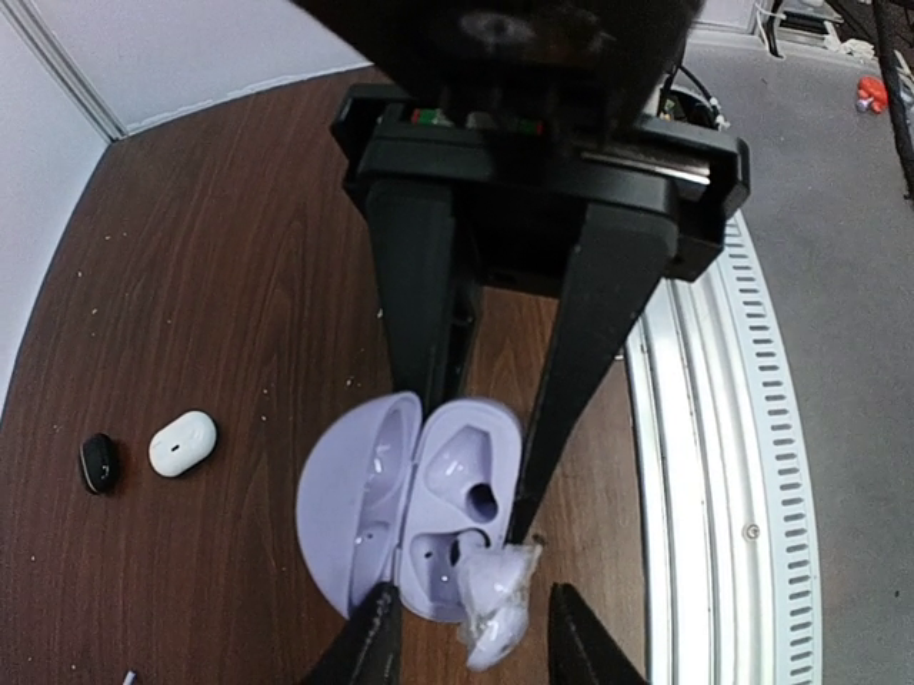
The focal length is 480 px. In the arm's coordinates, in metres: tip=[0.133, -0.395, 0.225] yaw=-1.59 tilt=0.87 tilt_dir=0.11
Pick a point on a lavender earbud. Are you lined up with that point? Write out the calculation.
Lavender earbud: pixel (499, 607)
Going straight down, the gripper lands at: (474, 605)
Gap right in the picture ≈ 0.008 m
Gap up in the picture ≈ 0.002 m
Picture right, in the arm's axes = (cos(yaw), sin(yaw)) = (cos(-1.59), sin(-1.59)) = (-0.019, -1.000)
Picture up, in the arm's axes = (-sin(yaw), cos(yaw)) = (1.000, -0.019)
Move = gap right · picture right + gap up · picture up = 0.008 · (-0.019, -1.000) + 0.002 · (1.000, -0.019) = (0.002, -0.008) m
Goal = tip + move = (0.133, -0.395) + (0.002, -0.008) = (0.135, -0.403) m
Distance to move = √(0.002² + (-0.008)²) = 0.008 m
Lined up (within 0.02 m)? 0.008 < 0.02, so yes
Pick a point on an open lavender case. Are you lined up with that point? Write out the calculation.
Open lavender case: pixel (350, 493)
Going straight down, the gripper lands at: (474, 605)
Gap right in the picture ≈ -0.018 m
Gap up in the picture ≈ 0.022 m
Picture right, in the arm's axes = (cos(yaw), sin(yaw)) = (cos(-1.59), sin(-1.59)) = (-0.019, -1.000)
Picture up, in the arm's axes = (-sin(yaw), cos(yaw)) = (1.000, -0.019)
Move = gap right · picture right + gap up · picture up = -0.018 · (-0.019, -1.000) + 0.022 · (1.000, -0.019) = (0.022, 0.018) m
Goal = tip + move = (0.133, -0.395) + (0.022, 0.018) = (0.155, -0.377) m
Distance to move = √(0.022² + 0.018²) = 0.028 m
Lined up (within 0.02 m)? 0.028 ≥ 0.02, so no
